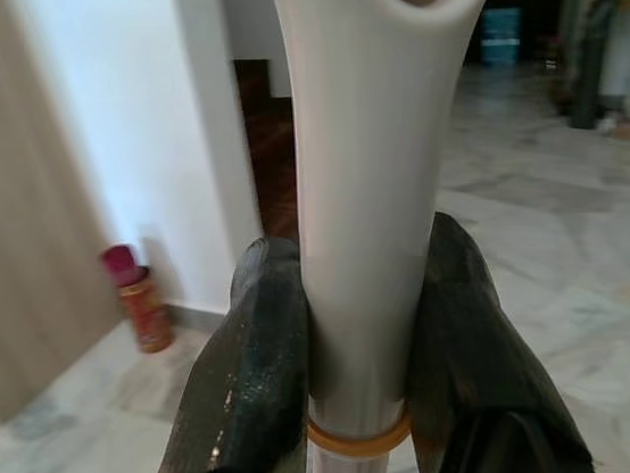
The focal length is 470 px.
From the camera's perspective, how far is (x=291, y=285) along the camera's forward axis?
2.96 inches

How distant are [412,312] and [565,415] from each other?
26 mm

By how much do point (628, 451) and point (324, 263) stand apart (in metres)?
1.085

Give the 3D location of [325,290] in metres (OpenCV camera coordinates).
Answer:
(0.002, 0.008, 0.071)

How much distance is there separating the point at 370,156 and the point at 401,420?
0.054 m

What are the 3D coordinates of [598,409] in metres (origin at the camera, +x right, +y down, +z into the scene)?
(0.582, 0.356, 0.949)

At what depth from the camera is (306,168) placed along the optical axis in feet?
0.215

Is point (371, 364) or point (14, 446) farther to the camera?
point (14, 446)

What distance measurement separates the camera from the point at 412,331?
7.8cm

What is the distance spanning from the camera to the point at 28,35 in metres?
1.017

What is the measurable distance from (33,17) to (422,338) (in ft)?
3.951

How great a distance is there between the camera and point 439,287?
0.077 meters

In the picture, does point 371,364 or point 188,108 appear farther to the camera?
point 188,108

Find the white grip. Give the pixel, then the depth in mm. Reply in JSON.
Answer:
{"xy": [364, 171], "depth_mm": 61}

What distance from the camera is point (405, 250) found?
2.66 inches

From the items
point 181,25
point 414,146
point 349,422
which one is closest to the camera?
point 414,146

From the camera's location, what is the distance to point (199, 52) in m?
0.920

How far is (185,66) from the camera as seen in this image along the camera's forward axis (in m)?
0.925
